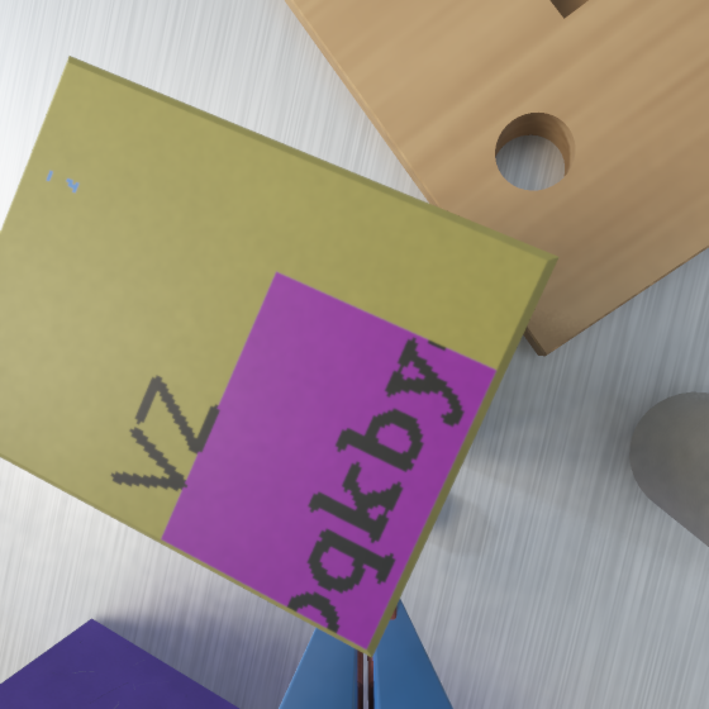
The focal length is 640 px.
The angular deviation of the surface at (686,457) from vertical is 0 deg.
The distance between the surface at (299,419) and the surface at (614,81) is 13.2 cm.
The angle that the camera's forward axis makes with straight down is 10 deg.
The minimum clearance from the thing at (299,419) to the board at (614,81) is 0.4 cm.
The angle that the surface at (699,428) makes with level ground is 90 deg.
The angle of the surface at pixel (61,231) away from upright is 90 deg.
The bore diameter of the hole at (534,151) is 1.9 cm.
